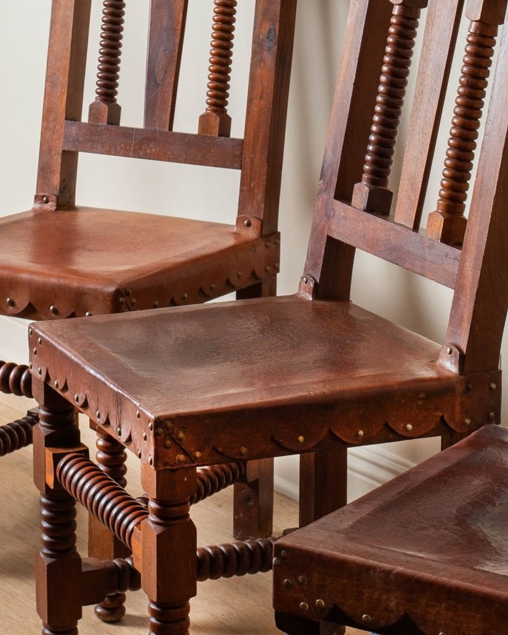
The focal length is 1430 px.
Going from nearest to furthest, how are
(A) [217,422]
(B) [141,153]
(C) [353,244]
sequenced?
(A) [217,422] → (C) [353,244] → (B) [141,153]

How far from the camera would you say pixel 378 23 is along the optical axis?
1809 millimetres

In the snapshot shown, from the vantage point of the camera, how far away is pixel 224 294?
2.01 metres

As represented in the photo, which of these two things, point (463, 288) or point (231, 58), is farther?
point (231, 58)

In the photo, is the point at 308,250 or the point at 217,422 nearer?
the point at 217,422

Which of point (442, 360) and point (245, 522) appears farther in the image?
point (245, 522)

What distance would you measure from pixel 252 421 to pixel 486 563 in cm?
44

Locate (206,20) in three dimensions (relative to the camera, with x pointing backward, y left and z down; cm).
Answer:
(-242, 8, -49)

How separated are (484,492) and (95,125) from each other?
46.8 inches

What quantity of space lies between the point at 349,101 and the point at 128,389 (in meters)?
0.54

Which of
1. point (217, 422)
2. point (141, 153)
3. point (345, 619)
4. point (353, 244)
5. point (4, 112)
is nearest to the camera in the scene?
point (345, 619)

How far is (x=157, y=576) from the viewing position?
1493 mm

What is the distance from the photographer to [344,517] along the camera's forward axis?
3.74 ft

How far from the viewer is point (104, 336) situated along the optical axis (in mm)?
1642

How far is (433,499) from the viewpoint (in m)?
1.18

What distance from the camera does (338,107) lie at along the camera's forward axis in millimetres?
1828

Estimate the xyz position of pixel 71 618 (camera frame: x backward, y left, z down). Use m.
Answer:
(-1.77, 0.23, 0.37)

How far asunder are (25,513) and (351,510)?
129cm

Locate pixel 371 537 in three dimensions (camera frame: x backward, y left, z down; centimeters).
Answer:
(-109, -9, 17)

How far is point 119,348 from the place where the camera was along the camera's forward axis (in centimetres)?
160

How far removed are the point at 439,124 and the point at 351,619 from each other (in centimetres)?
94

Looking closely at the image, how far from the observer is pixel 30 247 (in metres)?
1.98

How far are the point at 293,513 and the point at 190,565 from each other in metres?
0.85
